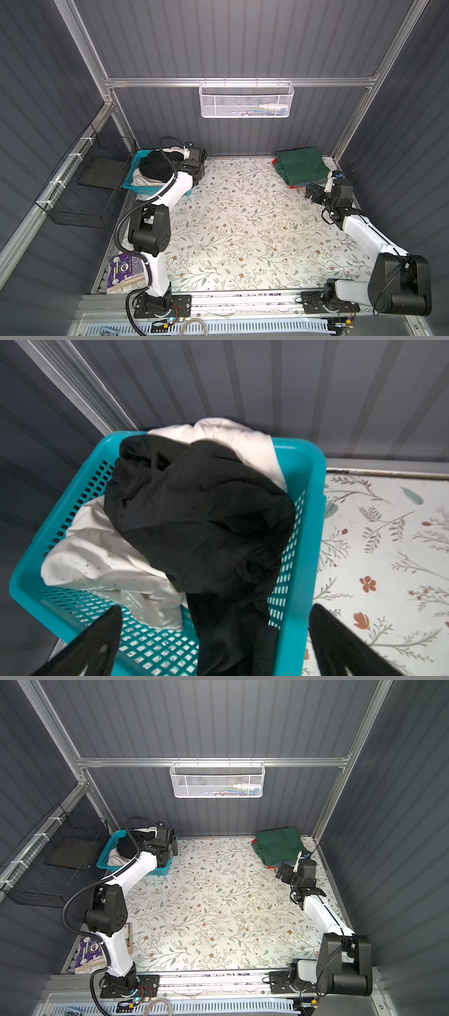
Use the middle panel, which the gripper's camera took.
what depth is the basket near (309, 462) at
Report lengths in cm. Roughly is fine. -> 20 cm.
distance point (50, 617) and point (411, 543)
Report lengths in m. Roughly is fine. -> 0.42 m.
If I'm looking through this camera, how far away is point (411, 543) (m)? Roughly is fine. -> 0.24 m.
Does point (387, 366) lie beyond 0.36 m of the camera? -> No.
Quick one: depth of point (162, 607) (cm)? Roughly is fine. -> 24 cm.
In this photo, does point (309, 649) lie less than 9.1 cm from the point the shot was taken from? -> No.
